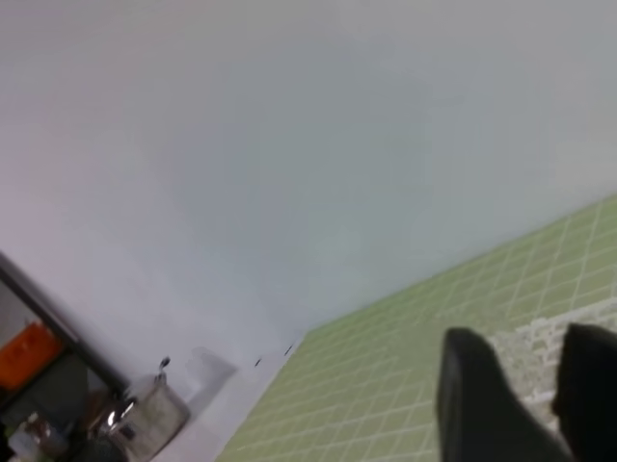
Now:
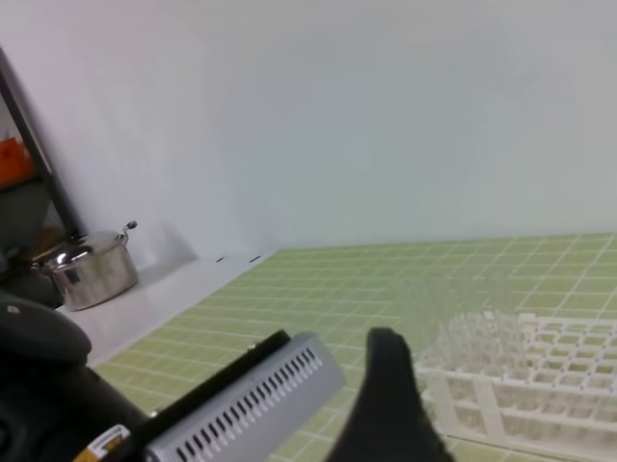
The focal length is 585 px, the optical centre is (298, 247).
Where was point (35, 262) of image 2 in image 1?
[90, 431]
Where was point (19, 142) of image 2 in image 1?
[40, 324]
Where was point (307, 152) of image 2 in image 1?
[293, 234]
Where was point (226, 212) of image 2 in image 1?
[245, 316]
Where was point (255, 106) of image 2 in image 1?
[232, 211]
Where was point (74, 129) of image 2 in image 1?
[84, 293]
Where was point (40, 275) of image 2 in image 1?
[97, 443]
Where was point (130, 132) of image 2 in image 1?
[133, 277]
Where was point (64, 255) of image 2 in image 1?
[113, 415]
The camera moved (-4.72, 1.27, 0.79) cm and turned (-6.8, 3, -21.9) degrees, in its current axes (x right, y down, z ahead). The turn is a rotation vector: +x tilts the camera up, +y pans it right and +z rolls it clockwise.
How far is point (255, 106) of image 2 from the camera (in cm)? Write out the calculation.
Same point in image 1: (232, 211)
Lens distortion: small
Corrected for the turn = (232, 211) rotated by (6.8, -3, 21.9) degrees = (232, 113)
Disparity in x = 232 - 255 = -23 px
Pixels from centre = 232 - 298 = -66 px
Depth = (focal length * move right - pixels from centre * move ahead) / disparity = (585 * (-4.72) - (-66) * 0.79) / (-23) = (-2761.2 - (-52.14)) / (-23) = -2709.06 / (-23) = 117.8 cm
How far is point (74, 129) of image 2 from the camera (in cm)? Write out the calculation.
Same point in image 1: (84, 293)
Lens distortion: small
Corrected for the turn = (84, 293) rotated by (6.8, -3, 21.9) degrees = (59, 134)
Disparity in x = 59 - 74 = -15 px
Pixels from centre = 59 - 298 = -239 px
Depth = (focal length * move right - pixels from centre * move ahead) / disparity = (585 * (-4.72) - (-239) * 0.79) / (-15) = (-2761.2 - (-188.81)) / (-15) = -2572.39 / (-15) = 171.5 cm
